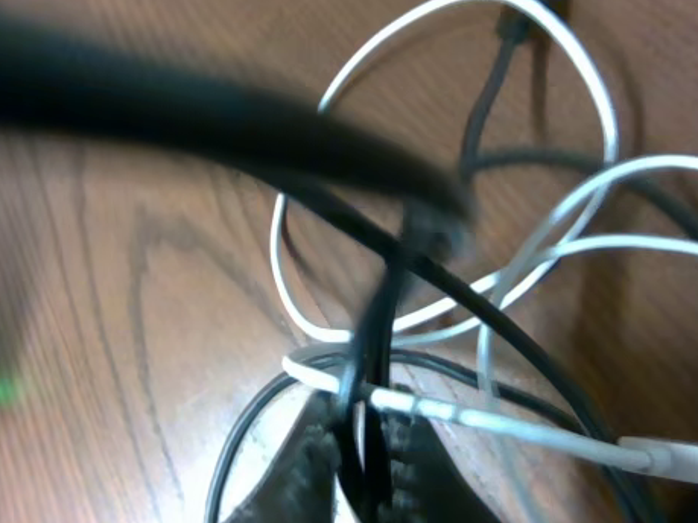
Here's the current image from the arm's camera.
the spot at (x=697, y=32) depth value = 155 millimeters
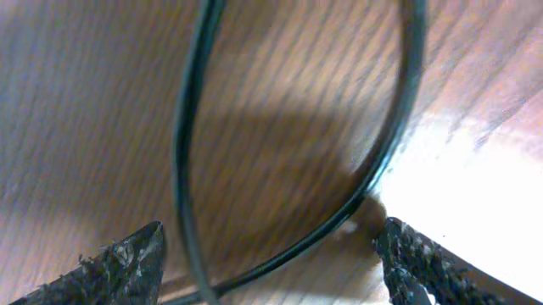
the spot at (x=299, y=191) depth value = 100 millimeters
